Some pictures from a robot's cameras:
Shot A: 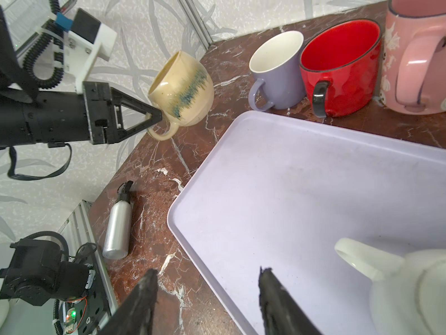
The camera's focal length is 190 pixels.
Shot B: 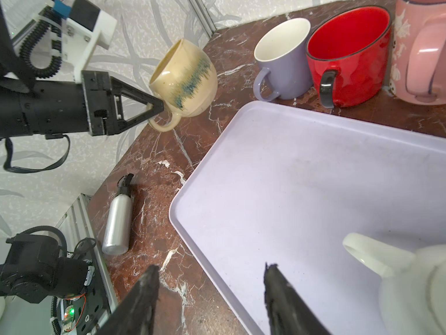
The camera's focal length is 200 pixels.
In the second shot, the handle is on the right.
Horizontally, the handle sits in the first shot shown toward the right.
